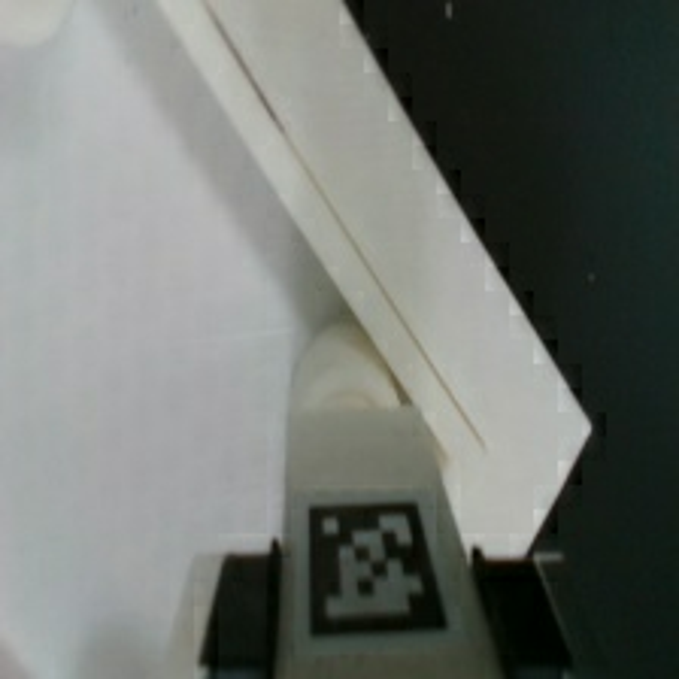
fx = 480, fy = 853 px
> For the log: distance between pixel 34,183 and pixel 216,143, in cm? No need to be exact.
As the crow flies, pixel 34,183 to pixel 216,143 is 5 centimeters.
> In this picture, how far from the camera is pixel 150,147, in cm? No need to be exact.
The range from the camera to pixel 150,147 is 13 centimeters.
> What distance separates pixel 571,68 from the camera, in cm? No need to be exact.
Measured from the camera, pixel 571,68 is 14 centimeters away.
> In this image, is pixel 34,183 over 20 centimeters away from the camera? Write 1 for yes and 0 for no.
0
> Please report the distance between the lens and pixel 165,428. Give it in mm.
From where the picture was taken, pixel 165,428 is about 145 millimeters away.
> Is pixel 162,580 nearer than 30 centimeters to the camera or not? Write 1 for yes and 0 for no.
1
